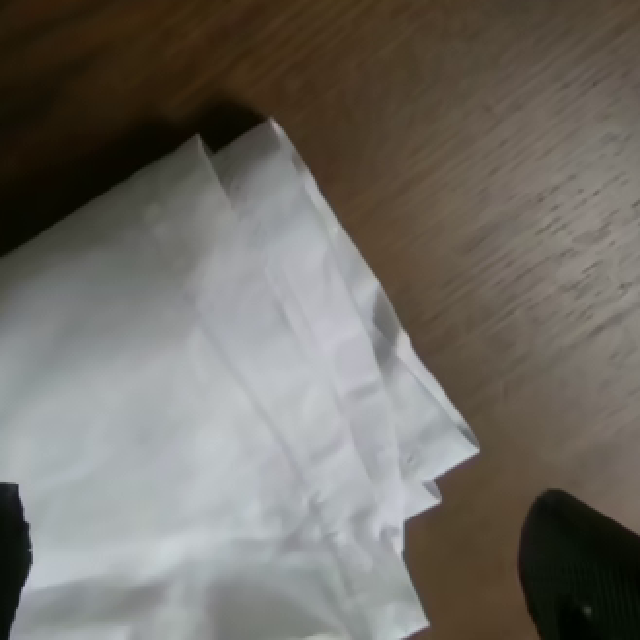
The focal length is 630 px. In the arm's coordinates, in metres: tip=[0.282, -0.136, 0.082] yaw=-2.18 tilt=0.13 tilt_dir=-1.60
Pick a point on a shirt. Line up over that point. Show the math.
Shirt: at (240, 388)
Where the gripper would land: (246, 326)
Error right in the image ~ -0.002 m
Error up in the image ~ -0.018 m
Image right, in the arm's axes = (cos(yaw), sin(yaw)) = (cos(-2.18), sin(-2.18)) = (-0.572, -0.820)
Image up, in the arm's axes = (-sin(yaw), cos(yaw)) = (0.820, -0.572)
Move = error right * image right + error up * image up = -0.002 * (-0.572, -0.820) + (-0.018) * (0.820, -0.572) = (-0.014, 0.012) m
Target = tip + move = (0.282, -0.136) + (-0.014, 0.012) = (0.268, -0.124) m
Length of the move = sqrt((-0.014)**2 + 0.012**2) = 0.018 m
Lined up before moving (within 0.02 m)? 0.018 < 0.02, so yes
